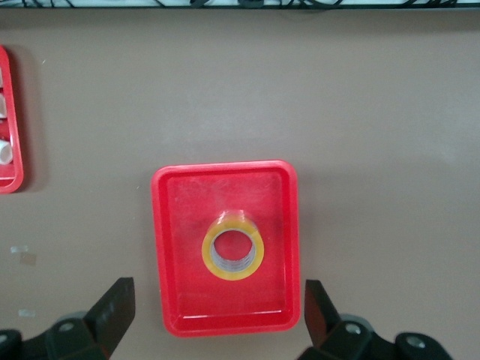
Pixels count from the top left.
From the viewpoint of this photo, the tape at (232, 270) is 20.8in away.
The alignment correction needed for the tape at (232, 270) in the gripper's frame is 0.1in to the left and 5.7in down.
